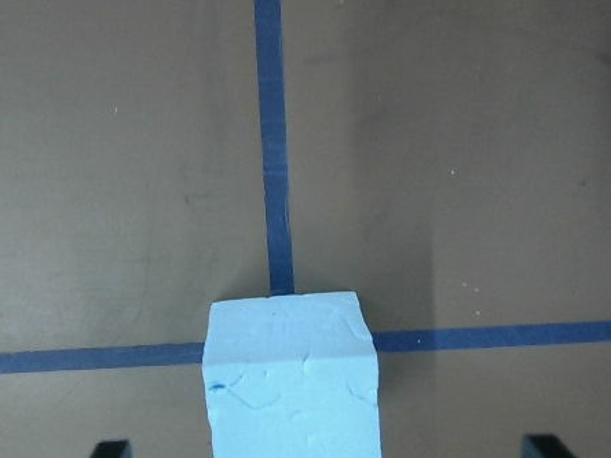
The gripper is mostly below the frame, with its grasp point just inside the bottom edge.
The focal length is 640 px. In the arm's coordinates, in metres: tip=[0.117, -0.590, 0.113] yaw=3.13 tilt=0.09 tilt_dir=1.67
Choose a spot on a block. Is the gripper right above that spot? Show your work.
Block: pixel (289, 362)
Where the gripper would land: (308, 357)
Error right in the image ≈ -0.007 m
Error up in the image ≈ 0.000 m
Image right, in the arm's axes = (cos(yaw), sin(yaw)) = (cos(3.13), sin(3.13)) = (-1.000, 0.012)
Image up, in the arm's axes = (-sin(yaw), cos(yaw)) = (-0.012, -1.000)
Move = error right × image right + error up × image up = -0.007 × (-1.000, 0.012) + 0.000 × (-0.012, -1.000) = (0.007, 0.000) m
Target = tip + move = (0.117, -0.590) + (0.007, 0.000) = (0.124, -0.590) m
Length of the move = √(0.007² + 0.000²) = 0.007 m
Lined up (within 0.02 m)? 0.007 < 0.02, so yes
